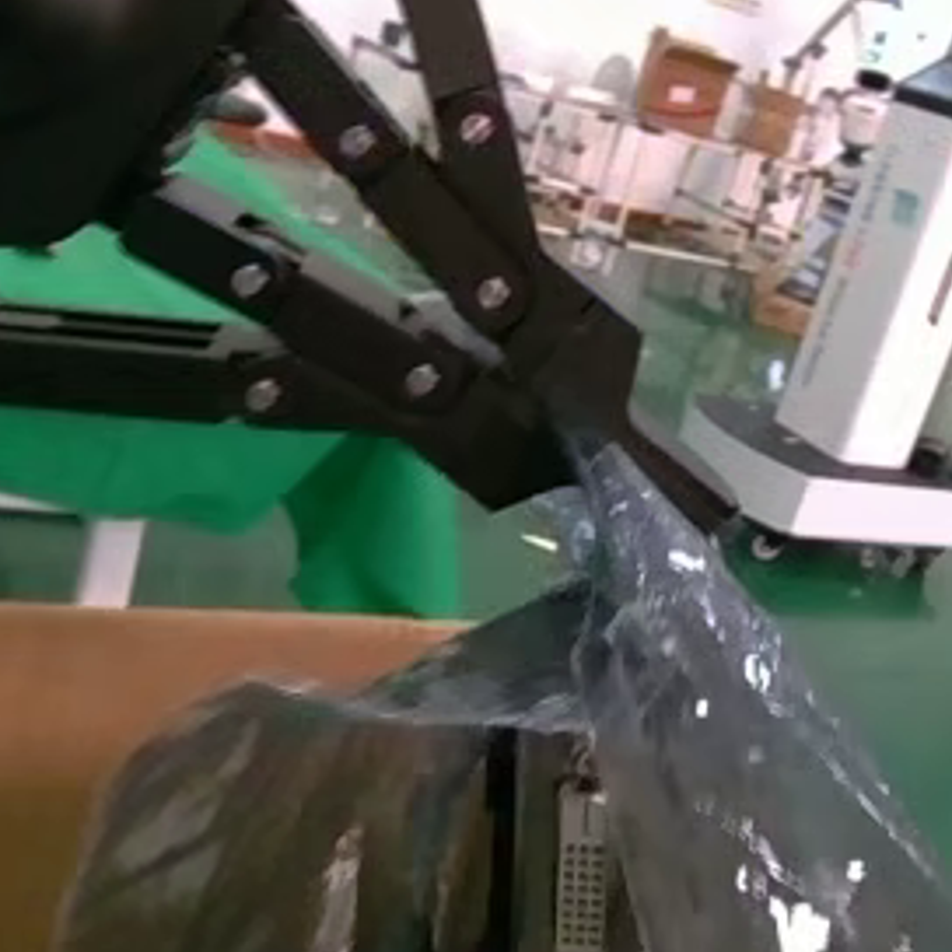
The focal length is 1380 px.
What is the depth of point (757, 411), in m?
3.41
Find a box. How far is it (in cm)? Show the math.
Location: (684, 85)
Edges: (643, 73), (726, 100)
Span in the image = √((726 - 643)² + (100 - 73)²) = 87 px
Physical span ≈ 37.3 cm
Distance = focal length × physical span / span in the image = 1380 × 37.3 / 87 = 591.7 cm
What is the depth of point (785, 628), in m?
2.88
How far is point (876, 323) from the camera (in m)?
3.14
